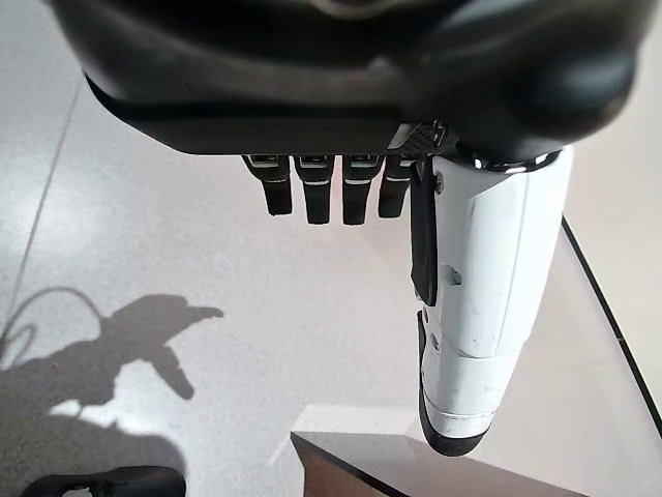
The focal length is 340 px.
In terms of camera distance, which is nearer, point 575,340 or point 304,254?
point 304,254

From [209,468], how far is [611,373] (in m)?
1.624

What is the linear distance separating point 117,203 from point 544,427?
4.098ft

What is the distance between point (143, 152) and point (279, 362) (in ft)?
1.547

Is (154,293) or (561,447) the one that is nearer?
(154,293)

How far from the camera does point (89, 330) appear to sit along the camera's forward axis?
485 mm

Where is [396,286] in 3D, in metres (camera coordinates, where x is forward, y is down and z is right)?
(0.880, 0.111, 0.148)

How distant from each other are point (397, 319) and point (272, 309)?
33.4cm

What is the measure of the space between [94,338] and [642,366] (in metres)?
2.108

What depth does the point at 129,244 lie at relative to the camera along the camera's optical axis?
1.839ft

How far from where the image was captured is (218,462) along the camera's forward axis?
1.665 ft

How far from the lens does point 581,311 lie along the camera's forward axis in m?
1.471

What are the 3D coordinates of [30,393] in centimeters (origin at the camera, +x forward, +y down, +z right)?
(42.6, 19.1, -39.5)

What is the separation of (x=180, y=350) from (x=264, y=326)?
0.484 ft

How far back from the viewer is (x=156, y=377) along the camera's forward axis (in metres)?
0.508

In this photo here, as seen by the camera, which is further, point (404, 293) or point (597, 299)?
point (597, 299)

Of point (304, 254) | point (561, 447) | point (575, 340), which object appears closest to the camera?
point (304, 254)

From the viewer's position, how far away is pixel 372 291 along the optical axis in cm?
82.5

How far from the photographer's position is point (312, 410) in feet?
2.043

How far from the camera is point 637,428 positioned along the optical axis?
1348 mm

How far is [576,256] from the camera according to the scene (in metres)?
1.652

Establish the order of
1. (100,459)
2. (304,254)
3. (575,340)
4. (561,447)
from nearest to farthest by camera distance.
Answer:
1. (100,459)
2. (304,254)
3. (561,447)
4. (575,340)

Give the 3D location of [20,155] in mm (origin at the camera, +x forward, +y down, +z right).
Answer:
(523, -138, -501)
